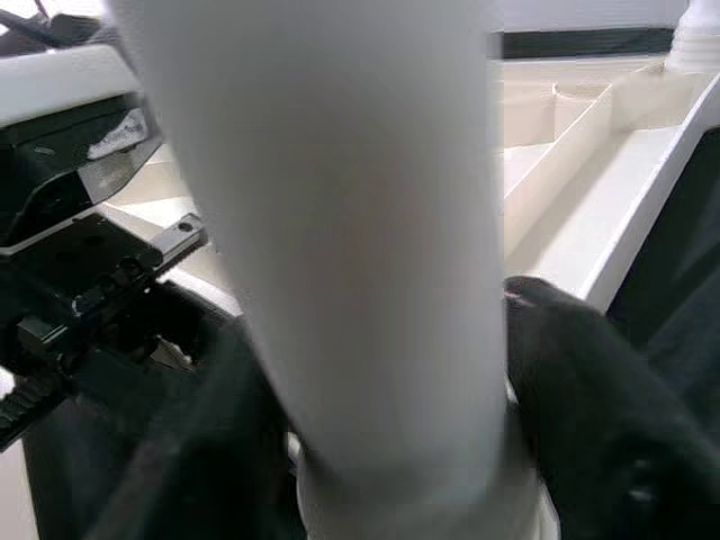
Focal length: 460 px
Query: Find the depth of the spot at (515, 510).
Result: 7.0cm
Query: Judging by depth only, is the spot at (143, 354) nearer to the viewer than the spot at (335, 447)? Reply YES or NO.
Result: NO
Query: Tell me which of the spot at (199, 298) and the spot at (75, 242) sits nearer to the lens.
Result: the spot at (75, 242)
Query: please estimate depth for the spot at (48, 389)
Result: 13.1cm
